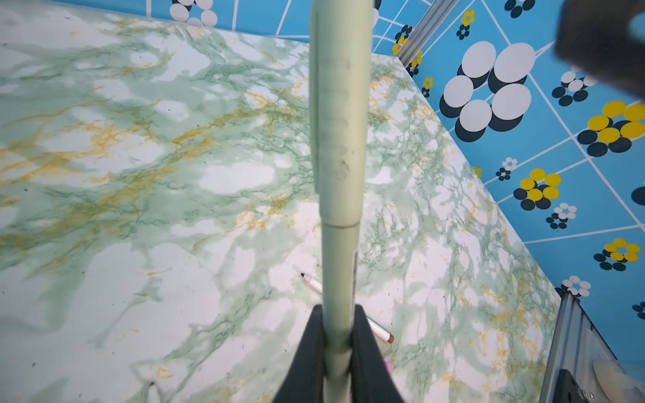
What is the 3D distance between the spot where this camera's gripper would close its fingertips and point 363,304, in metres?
0.202

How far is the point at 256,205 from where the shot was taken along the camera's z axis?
264 millimetres

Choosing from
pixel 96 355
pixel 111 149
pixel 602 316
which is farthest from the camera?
pixel 602 316

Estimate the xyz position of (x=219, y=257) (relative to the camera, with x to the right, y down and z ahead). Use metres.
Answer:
(-0.116, 0.065, 0.223)

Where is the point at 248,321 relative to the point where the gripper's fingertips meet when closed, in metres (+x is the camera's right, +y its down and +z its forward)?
(-0.082, 0.067, 0.117)

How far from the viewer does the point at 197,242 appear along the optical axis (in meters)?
0.219

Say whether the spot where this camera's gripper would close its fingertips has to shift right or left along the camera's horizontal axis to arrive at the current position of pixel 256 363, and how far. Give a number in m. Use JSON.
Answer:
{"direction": "left", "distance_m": 0.071}

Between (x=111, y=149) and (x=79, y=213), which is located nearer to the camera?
(x=79, y=213)

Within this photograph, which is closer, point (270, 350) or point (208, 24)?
point (270, 350)

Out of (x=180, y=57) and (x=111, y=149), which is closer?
(x=111, y=149)

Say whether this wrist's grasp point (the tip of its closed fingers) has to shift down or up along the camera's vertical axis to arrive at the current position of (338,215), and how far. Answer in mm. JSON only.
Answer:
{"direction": "up", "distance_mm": 44}

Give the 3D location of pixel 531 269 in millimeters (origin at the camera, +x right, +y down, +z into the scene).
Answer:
(430, 173, 500)

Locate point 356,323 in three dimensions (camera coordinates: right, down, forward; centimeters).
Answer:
(0.7, 4.5, 8.0)

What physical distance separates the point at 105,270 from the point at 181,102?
0.603 ft

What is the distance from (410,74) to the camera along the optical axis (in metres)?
0.710

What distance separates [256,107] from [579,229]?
707 millimetres

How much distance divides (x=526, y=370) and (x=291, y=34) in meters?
0.698

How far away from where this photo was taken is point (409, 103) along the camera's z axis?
563 millimetres

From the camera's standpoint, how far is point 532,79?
1.670 feet

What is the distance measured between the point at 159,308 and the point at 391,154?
0.386m

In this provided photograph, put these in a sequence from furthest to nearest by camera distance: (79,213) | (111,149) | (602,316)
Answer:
(602,316) > (111,149) > (79,213)

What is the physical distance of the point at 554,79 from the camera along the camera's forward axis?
48.3 cm

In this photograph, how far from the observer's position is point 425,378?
10.63 inches

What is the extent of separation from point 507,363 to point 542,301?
0.206 m

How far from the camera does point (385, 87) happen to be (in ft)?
1.773

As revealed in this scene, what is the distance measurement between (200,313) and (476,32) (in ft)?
2.486

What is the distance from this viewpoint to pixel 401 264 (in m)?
0.329
